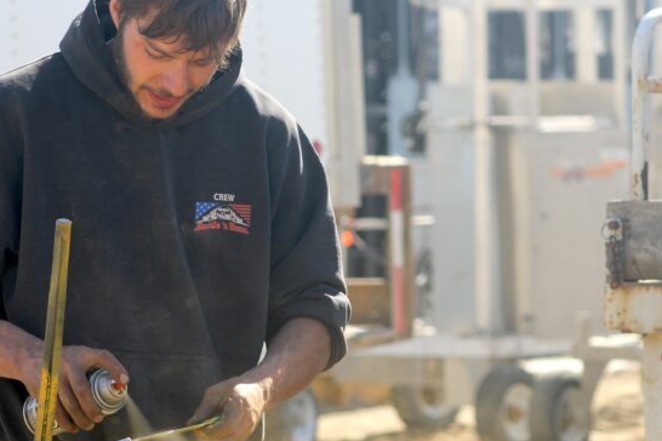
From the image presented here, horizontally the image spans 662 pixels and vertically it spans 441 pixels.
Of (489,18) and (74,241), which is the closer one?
(74,241)

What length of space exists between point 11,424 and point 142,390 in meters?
0.23

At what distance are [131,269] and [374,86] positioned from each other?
1767cm

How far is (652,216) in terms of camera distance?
7.93m

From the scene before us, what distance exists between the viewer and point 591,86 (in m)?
20.9

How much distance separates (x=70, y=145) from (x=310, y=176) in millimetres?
633

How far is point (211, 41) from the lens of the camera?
5198 millimetres

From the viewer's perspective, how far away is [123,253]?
5.45 meters

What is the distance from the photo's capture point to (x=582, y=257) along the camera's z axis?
19424 millimetres

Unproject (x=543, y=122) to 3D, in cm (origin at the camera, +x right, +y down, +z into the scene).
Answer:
(131, -60, 1991)

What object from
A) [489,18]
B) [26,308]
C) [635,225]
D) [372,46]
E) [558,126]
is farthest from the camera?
[489,18]

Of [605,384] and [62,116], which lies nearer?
[62,116]

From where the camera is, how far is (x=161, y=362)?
5.46 meters

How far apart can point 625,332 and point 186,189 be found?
11.4 ft

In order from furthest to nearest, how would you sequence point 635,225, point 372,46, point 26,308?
point 372,46, point 635,225, point 26,308

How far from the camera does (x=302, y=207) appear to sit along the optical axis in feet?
19.2

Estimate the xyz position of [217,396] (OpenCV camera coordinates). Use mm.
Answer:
(-184, 287, 5238)

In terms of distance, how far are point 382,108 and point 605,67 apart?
20.6 feet

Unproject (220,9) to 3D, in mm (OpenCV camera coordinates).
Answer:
(-178, -340, 5174)

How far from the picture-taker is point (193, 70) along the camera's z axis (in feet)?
17.4

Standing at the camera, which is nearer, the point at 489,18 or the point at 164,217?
the point at 164,217

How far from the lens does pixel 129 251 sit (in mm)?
5450

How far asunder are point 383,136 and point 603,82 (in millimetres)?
2170
